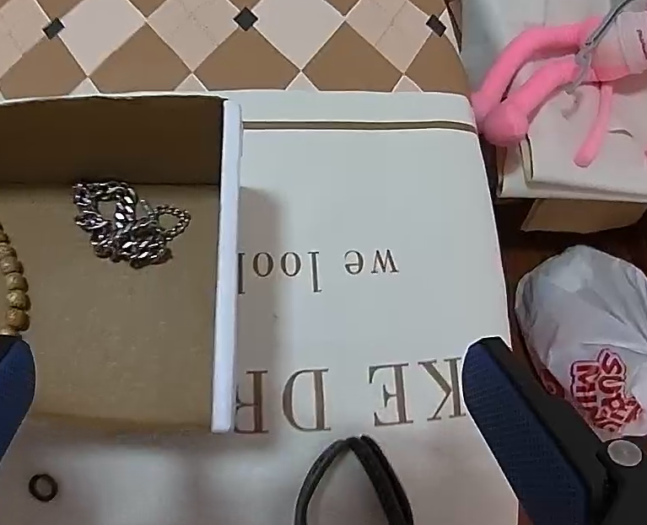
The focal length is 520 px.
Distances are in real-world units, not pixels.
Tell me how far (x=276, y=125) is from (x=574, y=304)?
0.526m

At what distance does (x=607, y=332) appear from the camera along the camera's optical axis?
1.908 feet

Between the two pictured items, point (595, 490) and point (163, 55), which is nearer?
point (595, 490)

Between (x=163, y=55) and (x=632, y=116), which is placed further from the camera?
(x=632, y=116)

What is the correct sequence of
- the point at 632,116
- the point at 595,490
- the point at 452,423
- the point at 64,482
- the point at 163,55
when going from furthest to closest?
1. the point at 632,116
2. the point at 163,55
3. the point at 452,423
4. the point at 64,482
5. the point at 595,490

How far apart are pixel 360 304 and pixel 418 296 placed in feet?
0.095

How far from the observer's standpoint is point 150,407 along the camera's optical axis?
0.212 metres

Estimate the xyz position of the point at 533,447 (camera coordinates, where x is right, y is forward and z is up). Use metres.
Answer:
(0.039, 0.085, -0.034)

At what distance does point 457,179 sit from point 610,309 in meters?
0.470

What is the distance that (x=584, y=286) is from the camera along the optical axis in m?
0.640

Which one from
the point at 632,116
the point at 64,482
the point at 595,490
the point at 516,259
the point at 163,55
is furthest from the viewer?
the point at 516,259

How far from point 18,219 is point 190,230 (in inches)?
3.49

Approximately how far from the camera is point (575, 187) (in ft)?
1.886

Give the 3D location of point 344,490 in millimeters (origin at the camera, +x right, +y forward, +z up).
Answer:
(12, 215, -101)

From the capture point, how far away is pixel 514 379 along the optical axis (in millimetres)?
96

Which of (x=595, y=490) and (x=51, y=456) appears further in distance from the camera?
(x=51, y=456)

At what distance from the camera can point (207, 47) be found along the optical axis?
0.889ft

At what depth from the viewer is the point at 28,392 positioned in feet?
0.317

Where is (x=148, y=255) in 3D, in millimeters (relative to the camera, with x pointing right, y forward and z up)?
(-79, 229, 2)

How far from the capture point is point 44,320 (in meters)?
0.214

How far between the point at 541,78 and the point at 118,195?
54.8 cm

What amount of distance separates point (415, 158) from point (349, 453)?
0.151 meters

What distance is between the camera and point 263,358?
0.227 m
